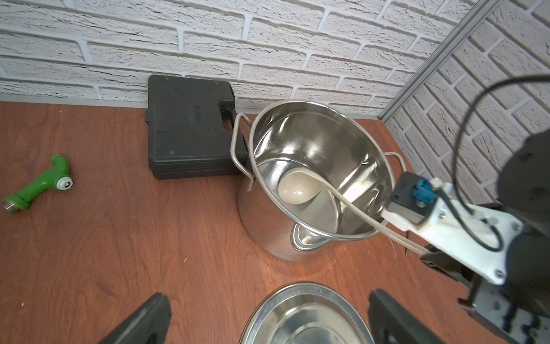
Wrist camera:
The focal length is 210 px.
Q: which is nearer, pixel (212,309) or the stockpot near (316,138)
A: Pixel (212,309).
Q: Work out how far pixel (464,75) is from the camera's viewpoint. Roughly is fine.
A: 61 cm.
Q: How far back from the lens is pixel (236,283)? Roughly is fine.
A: 36 cm.
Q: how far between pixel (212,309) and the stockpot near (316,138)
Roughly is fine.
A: 36 cm.
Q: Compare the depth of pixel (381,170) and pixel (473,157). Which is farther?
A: Pixel (473,157).
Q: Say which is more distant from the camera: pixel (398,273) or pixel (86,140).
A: Pixel (398,273).
